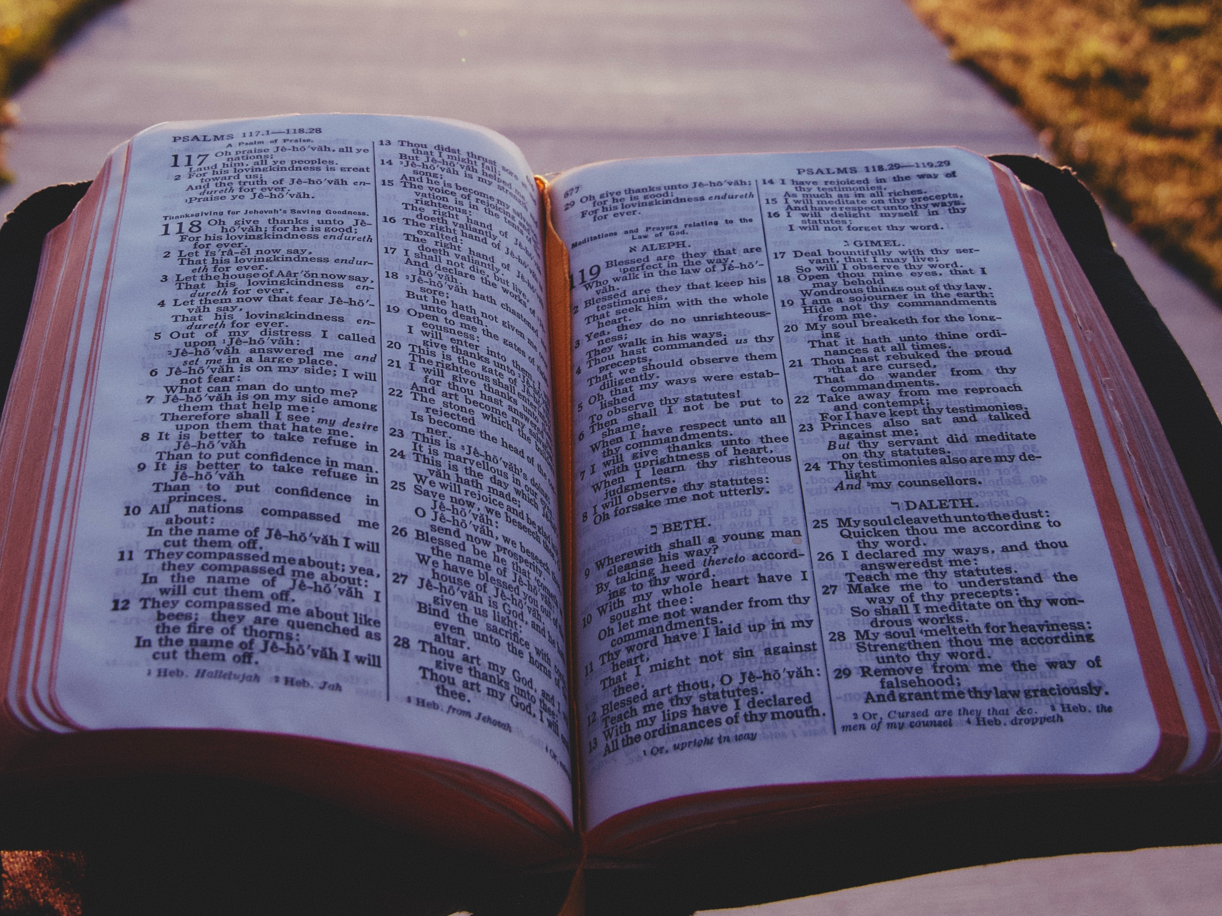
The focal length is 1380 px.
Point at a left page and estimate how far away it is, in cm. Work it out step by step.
Pixel: (321, 448)
Opposite edges: (316, 116), (327, 736)
Size in the image = √((327 - 316)² + (736 - 116)²) = 620 px
Real size ≈ 15.6 cm
Depth = focal length × real size / size in the image = 1380 × 15.6 / 620 = 34.7 cm
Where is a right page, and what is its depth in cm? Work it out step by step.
Pixel: (834, 492)
Opposite edges: (688, 159), (959, 774)
Size in the image = √((959 - 688)² + (774 - 159)²) = 672 px
Real size ≈ 17.5 cm
Depth = focal length × real size / size in the image = 1380 × 17.5 / 672 = 35.9 cm
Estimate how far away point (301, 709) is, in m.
0.304
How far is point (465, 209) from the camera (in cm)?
40.2
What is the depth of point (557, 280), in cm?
41.7
